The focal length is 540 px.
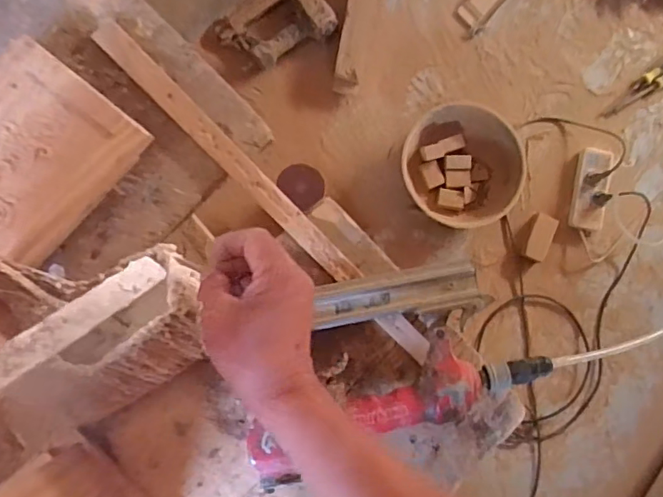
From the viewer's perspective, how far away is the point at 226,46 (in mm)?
1204

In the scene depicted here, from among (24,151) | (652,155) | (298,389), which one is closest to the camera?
(298,389)

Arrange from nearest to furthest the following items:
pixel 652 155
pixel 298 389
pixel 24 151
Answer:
pixel 298 389 < pixel 24 151 < pixel 652 155

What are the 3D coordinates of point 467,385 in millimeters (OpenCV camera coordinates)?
(122, 122, 467)

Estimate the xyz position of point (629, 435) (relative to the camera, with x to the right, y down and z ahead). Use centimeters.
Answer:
(70.3, 44.4, 119.4)

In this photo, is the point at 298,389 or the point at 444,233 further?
the point at 444,233

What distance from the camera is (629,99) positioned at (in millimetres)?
1208

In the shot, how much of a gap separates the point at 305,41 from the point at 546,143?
59.9cm

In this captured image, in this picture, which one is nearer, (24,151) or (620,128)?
(24,151)

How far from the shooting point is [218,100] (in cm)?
52.5

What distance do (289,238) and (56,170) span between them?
0.678 ft

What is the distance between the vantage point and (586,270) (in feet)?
3.959

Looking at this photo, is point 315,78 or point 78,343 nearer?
point 78,343

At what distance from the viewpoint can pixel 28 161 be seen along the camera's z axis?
494 mm

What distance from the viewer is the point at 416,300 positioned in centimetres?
49.0

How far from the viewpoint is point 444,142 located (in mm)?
1176

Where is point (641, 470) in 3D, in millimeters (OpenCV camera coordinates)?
(709, 509, 1150)

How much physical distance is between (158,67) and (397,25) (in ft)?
2.765

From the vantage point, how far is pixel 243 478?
0.510 meters

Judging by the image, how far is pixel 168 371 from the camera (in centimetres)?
47.0

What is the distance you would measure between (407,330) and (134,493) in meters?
0.283

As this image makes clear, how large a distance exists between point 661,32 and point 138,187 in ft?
4.178

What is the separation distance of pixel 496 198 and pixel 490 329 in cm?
30.3
